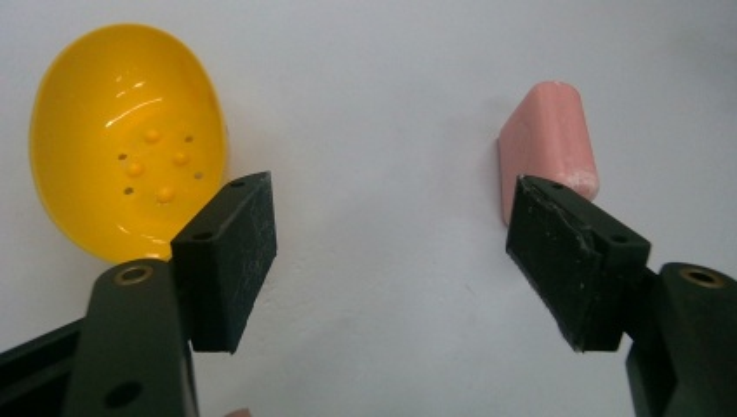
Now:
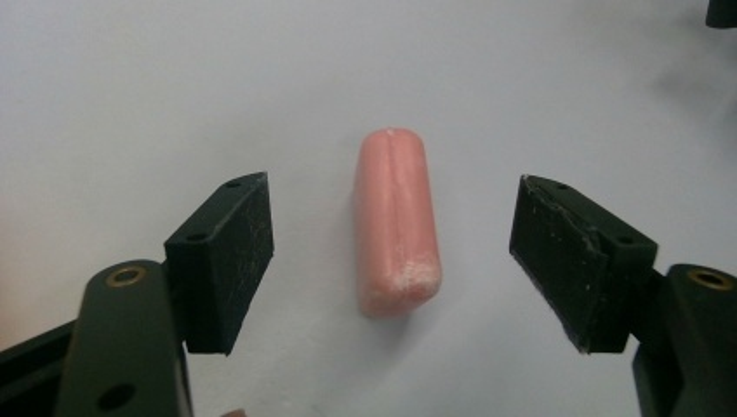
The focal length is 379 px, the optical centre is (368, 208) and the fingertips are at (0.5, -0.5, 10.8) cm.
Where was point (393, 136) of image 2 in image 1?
[558, 87]
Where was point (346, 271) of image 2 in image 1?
[490, 195]
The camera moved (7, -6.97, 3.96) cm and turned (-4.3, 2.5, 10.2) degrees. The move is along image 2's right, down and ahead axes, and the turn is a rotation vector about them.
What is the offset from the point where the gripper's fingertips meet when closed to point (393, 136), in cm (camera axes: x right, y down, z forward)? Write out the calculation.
Same point in image 1: (558, 87)
Lens distortion: small
With the camera's turn undone = (558, 87) rotated by (4.3, -2.5, -10.2) degrees = (516, 27)
Disparity in x = 516 − 393 = 123 px
Pixels from centre = 516 − 368 = 148 px
Depth = (focal length × move right − pixels from centre × move ahead) ÷ disparity = (379 × 7 − 148 × 3.96) ÷ 123 = (2653 − 586.08) ÷ 123 = 2066.92 ÷ 123 = 16.8 cm
Right of the camera = (x − centre x) × depth ÷ focal length = (393 − 368) × 16.8 ÷ 379 = 1.1 cm
Down from the camera = (y − centre y) × depth ÷ focal length = (136 − 208) × 16.8 ÷ 379 = -3.2 cm
Offset = (right, down, depth) − fingertips = (1.1, -3.2, 16.8) − (0.5, -0.5, 10.8) = (0.6, -2.7, 6.0) cm
Between the fingers? no
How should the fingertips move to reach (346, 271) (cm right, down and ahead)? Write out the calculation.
Same point in image 1: (490, 195)
Lens distortion: small
With the camera's turn undone = (490, 195) rotated by (4.3, -2.5, -10.2) degrees = (466, 147)
Disparity in y = 147 − 271 = -124 px
Pixels from centre = 147 − 208 = -61 px
Depth = (focal length × move down − pixels from centre × move ahead) ÷ disparity = (379 × (-6.97) − (-61) × 3.96) ÷ (-124) = (-2641.63 − (-241.56)) ÷ (-124) = -2400.07 ÷ (-124) = 19.4 cm
Right of the camera = (x − centre x) × depth ÷ focal length = (346 − 368) × 19.4 ÷ 379 = -1.1 cm
Down from the camera = (y − centre y) × depth ÷ focal length = (271 − 208) × 19.4 ÷ 379 = 3.2 cm
Offset = (right, down, depth) − fingertips = (-1.1, 3.2, 19.4) − (0.5, -0.5, 10.8) = (-1.6, 3.7, 8.6) cm
Between the fingers? no
